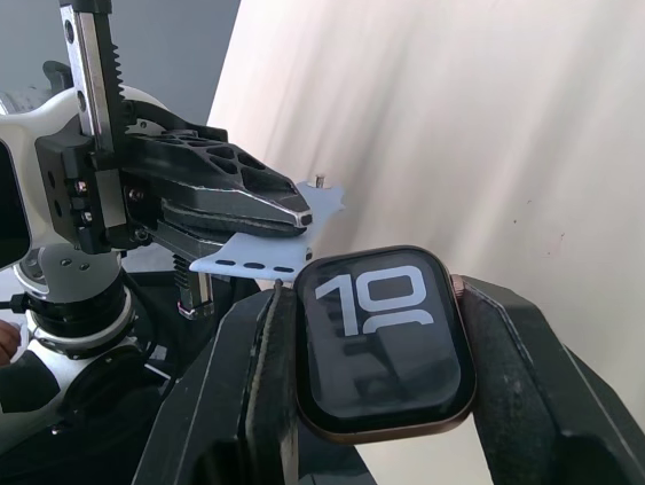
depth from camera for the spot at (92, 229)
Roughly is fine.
Roughly 15 cm from the viewpoint.

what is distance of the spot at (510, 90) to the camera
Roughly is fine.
Roughly 17 cm from the viewpoint.

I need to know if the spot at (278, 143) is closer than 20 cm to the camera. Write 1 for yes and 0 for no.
0

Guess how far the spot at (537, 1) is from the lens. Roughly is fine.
About 17 cm.

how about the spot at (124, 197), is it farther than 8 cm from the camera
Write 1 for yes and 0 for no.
1

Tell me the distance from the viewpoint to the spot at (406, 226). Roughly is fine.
It's roughly 21 cm from the lens.

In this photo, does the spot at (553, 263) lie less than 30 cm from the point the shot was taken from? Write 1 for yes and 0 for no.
1

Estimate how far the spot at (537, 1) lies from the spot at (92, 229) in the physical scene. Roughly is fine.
Somewhere around 18 cm.

